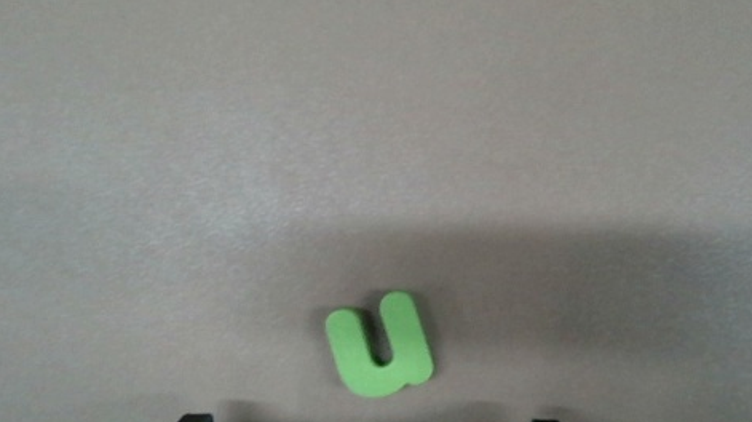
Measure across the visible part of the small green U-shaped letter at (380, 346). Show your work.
True size: about 2.4 cm
Opposite edges: (336, 361), (424, 332)
Apparent size = sqrt((424 - 336)^2 + (361 - 332)^2) = 93 px
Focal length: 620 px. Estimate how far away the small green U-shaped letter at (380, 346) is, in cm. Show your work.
Depth = focal length * true size / apparent size = 620 * 2.4 / 93 = 16.0 cm
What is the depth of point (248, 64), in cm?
16.8
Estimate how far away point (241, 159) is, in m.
0.167
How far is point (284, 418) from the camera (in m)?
0.164
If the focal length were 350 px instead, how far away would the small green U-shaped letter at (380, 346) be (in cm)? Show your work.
Depth = focal length * true size / apparent size = 350 * 2.4 / 93 = 9.0 cm
